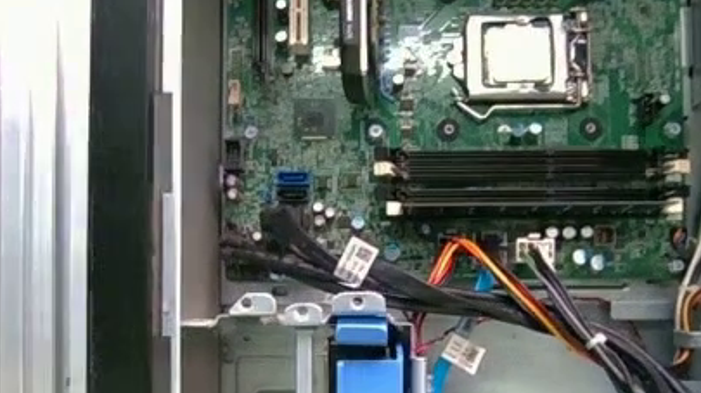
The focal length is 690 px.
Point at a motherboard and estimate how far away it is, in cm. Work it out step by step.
Location: (456, 40)
Endpoints: (225, 76), (684, 76)
Size in the image = 684 - 225 = 459 px
True size ≈ 24.4 cm
Distance = focal length · true size / size in the image = 690 · 24.4 / 459 = 36.7 cm
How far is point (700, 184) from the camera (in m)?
0.36
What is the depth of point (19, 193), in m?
0.39
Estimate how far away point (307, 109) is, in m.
0.36
